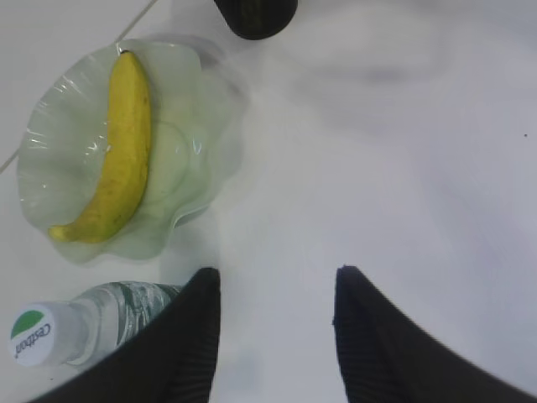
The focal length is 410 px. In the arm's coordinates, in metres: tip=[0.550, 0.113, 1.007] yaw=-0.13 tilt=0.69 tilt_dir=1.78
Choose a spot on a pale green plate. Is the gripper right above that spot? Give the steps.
Pale green plate: pixel (62, 150)
Going straight down, the gripper lands at: (348, 302)
Gap right in the picture ≈ -0.276 m
Gap up in the picture ≈ 0.145 m
Picture right, in the arm's axes = (cos(yaw), sin(yaw)) = (cos(-0.13), sin(-0.13)) = (0.992, -0.130)
Picture up, in the arm's axes = (-sin(yaw), cos(yaw)) = (0.130, 0.992)
Move = gap right × picture right + gap up × picture up = -0.276 × (0.992, -0.130) + 0.145 × (0.130, 0.992) = (-0.255, 0.180) m
Target = tip + move = (0.550, 0.113) + (-0.255, 0.180) = (0.295, 0.293) m
Length of the move = √((-0.255)² + 0.180²) = 0.312 m
Lined up (within 0.02 m)? 0.312 ≥ 0.02, so no
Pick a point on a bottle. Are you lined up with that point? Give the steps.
Bottle: pixel (252, 18)
Going straight down, the gripper lands at: (348, 302)
Gap right in the picture ≈ -0.077 m
Gap up in the picture ≈ 0.264 m
Picture right, in the arm's axes = (cos(yaw), sin(yaw)) = (cos(-0.13), sin(-0.13)) = (0.992, -0.130)
Picture up, in the arm's axes = (-sin(yaw), cos(yaw)) = (0.130, 0.992)
Move = gap right × picture right + gap up × picture up = -0.077 × (0.992, -0.130) + 0.264 × (0.130, 0.992) = (-0.042, 0.272) m
Target = tip + move = (0.550, 0.113) + (-0.042, 0.272) = (0.508, 0.385) m
Length of the move = √((-0.042)² + 0.272²) = 0.275 m
Lined up (within 0.02 m)? 0.275 ≥ 0.02, so no
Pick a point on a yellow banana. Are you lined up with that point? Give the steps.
Yellow banana: pixel (112, 206)
Going straight down, the gripper lands at: (348, 302)
Gap right in the picture ≈ -0.199 m
Gap up in the picture ≈ 0.081 m
Picture right, in the arm's axes = (cos(yaw), sin(yaw)) = (cos(-0.13), sin(-0.13)) = (0.992, -0.130)
Picture up, in the arm's axes = (-sin(yaw), cos(yaw)) = (0.130, 0.992)
Move = gap right × picture right + gap up × picture up = -0.199 × (0.992, -0.130) + 0.081 × (0.130, 0.992) = (-0.187, 0.106) m
Target = tip + move = (0.550, 0.113) + (-0.187, 0.106) = (0.363, 0.219) m
Length of the move = √((-0.187)² + 0.106²) = 0.215 m
Lined up (within 0.02 m)? 0.215 ≥ 0.02, so no
